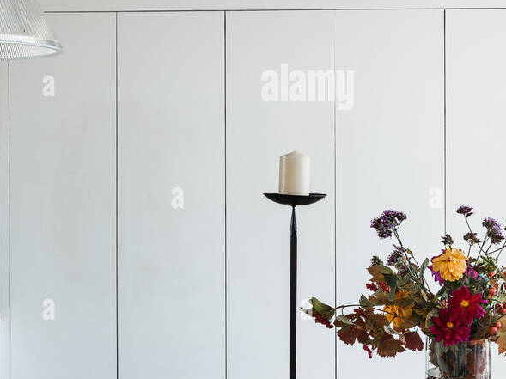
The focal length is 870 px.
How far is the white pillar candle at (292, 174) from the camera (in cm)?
177.0
